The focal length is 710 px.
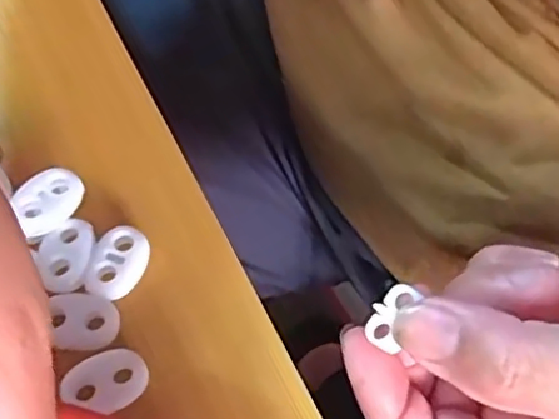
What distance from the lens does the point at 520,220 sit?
9.77 inches

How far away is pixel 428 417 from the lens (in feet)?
0.641

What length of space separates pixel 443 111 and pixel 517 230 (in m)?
0.049

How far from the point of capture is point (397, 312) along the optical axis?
191 millimetres

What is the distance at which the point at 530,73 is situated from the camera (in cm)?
22.4

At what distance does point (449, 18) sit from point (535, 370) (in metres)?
0.120

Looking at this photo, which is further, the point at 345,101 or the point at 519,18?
the point at 345,101

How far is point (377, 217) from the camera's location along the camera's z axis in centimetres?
29.1

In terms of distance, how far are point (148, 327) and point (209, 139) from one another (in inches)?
5.48

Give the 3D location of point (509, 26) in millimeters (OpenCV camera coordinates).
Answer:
(72, -57, 224)

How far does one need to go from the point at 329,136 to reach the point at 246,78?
0.050 metres

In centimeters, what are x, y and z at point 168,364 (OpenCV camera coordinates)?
(-2.9, 4.1, 18.6)

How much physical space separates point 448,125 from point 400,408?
0.332 ft

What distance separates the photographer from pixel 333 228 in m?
0.341

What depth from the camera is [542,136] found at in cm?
23.0

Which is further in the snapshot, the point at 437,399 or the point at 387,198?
the point at 387,198

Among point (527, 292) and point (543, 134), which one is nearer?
point (527, 292)

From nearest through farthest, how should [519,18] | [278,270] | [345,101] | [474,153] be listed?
[519,18] → [474,153] → [345,101] → [278,270]

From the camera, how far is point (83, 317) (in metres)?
0.190

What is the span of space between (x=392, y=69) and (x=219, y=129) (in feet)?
0.307

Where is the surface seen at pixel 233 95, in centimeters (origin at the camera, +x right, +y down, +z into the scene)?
(-2.1, -5.0, 31.5)

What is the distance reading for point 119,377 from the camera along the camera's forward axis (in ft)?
0.599

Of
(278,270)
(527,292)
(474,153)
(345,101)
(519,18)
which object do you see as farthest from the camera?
(278,270)
